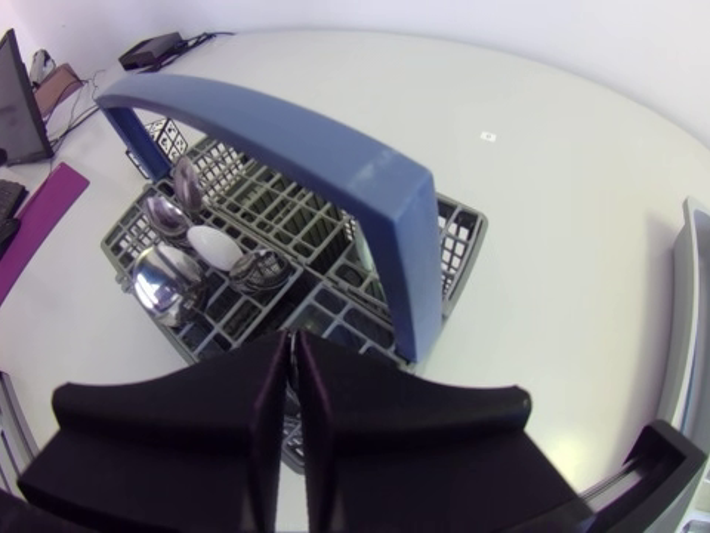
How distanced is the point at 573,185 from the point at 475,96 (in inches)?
7.31

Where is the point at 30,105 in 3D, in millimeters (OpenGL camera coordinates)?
(-752, 384, -443)

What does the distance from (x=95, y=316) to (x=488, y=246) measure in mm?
431

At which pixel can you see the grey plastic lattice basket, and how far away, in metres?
(466, 253), 0.155 metres

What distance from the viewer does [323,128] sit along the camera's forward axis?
0.238 feet

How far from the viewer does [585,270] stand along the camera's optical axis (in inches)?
10.34

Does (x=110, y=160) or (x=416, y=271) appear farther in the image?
(x=110, y=160)

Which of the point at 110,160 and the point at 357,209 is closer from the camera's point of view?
the point at 357,209

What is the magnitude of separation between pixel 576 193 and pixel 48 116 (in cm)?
164.1

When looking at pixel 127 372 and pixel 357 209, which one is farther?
pixel 127 372

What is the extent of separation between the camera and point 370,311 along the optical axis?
0.132 m

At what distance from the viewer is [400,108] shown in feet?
1.331

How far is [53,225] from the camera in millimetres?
414

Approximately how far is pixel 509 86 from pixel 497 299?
34.0 centimetres

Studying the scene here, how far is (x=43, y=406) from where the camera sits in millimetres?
248

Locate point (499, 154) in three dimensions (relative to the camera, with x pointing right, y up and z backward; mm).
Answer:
(168, 122, -344)

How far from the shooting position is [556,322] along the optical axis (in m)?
0.245

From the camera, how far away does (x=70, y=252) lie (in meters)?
0.370
